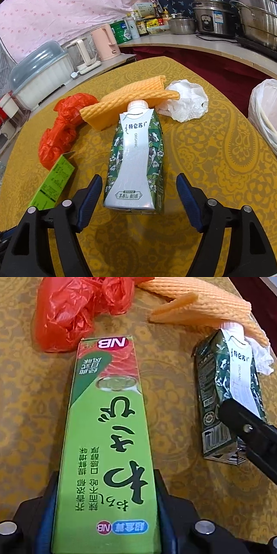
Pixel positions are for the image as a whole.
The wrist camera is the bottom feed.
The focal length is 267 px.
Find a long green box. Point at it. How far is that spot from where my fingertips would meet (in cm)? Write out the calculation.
Where the fingertips would meet: at (103, 477), depth ≈ 13.1 cm
Long green box: at (107, 446), depth ≈ 11.4 cm
Ahead = object depth − fingertip depth = 11.4 − 13.1 = -1.7 cm
Right of the fingertips ≈ 0.2 cm
Down from the fingertips ≈ -1.8 cm
Straight-line distance = √(ahead² + right² + down²) = √((-1.7)² + 0.2² + (-1.8)²) = 2.5 cm
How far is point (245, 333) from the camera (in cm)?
24.2
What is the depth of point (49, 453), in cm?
16.9
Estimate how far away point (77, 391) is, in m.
0.139
